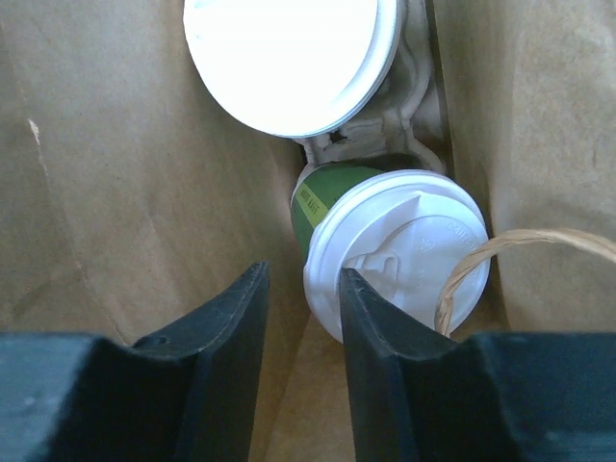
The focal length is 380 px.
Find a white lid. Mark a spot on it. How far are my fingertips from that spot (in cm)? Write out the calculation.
Where the fingertips would meet: pixel (302, 276), depth ≈ 14.9 cm
White lid: pixel (405, 225), depth ≈ 14.3 cm
Ahead = object depth − fingertip depth = 14.3 − 14.9 = -0.6 cm
Right of the fingertips ≈ 3.9 cm
Down from the fingertips ≈ -2.0 cm
Total distance = √(ahead² + right² + down²) = √((-0.6)² + 3.9² + (-2.0)²) = 4.4 cm
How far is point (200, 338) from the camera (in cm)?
7.7
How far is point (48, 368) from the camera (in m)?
0.032
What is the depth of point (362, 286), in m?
0.118
